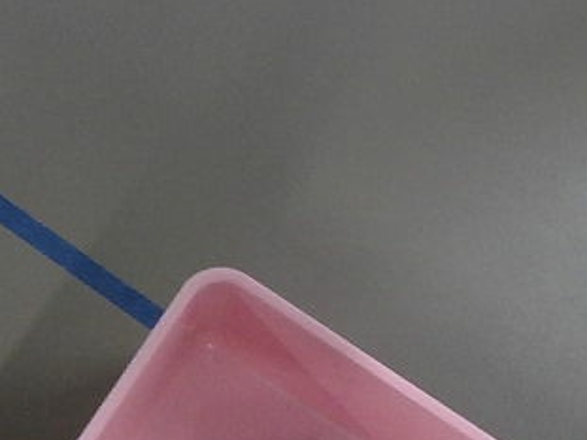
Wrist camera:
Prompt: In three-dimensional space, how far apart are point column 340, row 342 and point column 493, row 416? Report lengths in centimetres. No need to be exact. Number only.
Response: 14

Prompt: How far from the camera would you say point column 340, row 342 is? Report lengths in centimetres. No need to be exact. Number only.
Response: 27

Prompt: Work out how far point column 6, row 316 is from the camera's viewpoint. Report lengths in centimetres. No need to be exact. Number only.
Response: 36

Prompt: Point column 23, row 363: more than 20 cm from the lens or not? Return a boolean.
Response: True

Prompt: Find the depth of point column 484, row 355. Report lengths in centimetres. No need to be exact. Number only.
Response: 38

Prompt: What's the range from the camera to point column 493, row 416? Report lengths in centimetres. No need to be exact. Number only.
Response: 37

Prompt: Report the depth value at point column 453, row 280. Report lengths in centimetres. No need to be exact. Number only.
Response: 39

